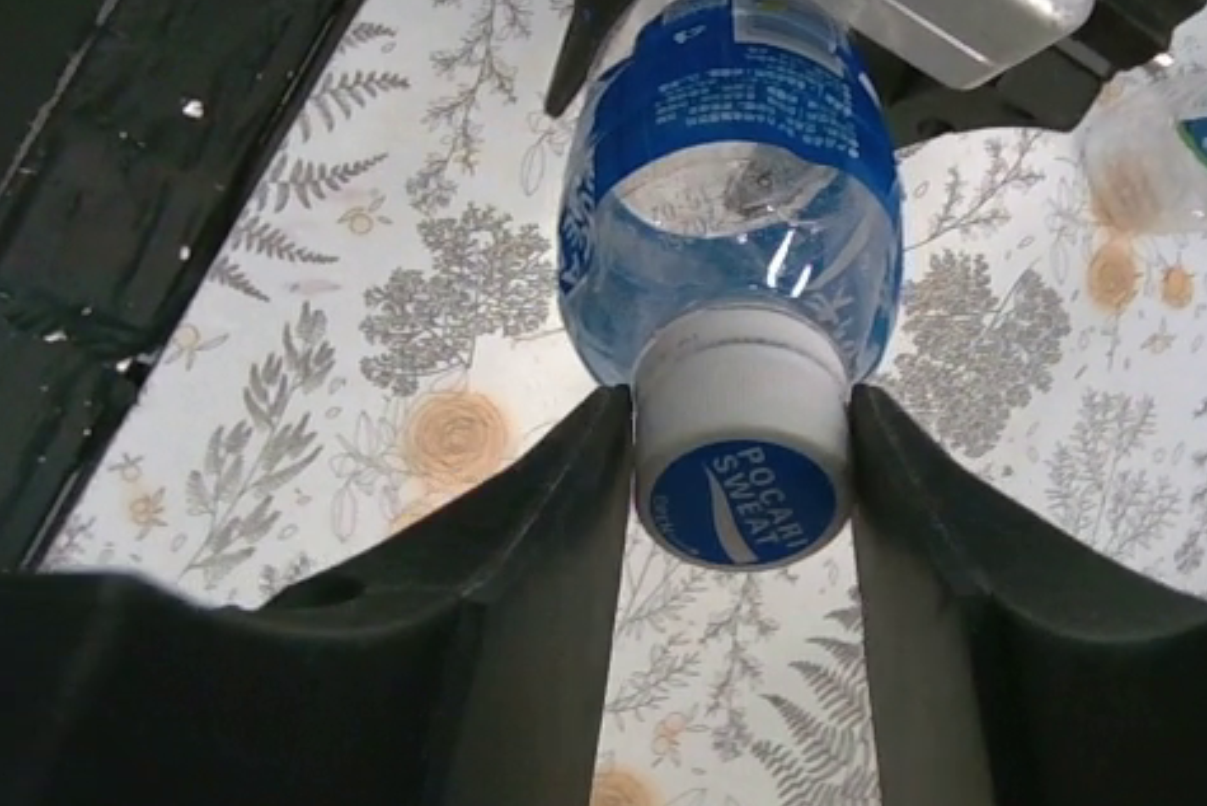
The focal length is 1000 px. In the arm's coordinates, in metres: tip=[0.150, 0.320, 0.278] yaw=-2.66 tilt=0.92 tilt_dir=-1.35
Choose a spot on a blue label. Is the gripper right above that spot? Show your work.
Blue label: pixel (733, 504)
Where the gripper would land: (738, 409)
Offset right in the picture ~ -0.006 m
Offset up in the picture ~ -0.010 m
Picture right, in the arm's axes = (cos(yaw), sin(yaw)) = (cos(-2.66), sin(-2.66)) = (-0.886, -0.463)
Picture up, in the arm's axes = (-sin(yaw), cos(yaw)) = (0.463, -0.886)
Move = offset right * picture right + offset up * picture up = -0.006 * (-0.886, -0.463) + (-0.010) * (0.463, -0.886) = (0.001, 0.012) m
New position = tip + move = (0.150, 0.320) + (0.001, 0.012) = (0.151, 0.332) m
Distance to move = sqrt(0.001**2 + 0.012**2) = 0.012 m
Lined up (within 0.02 m)? 0.012 < 0.02, so yes
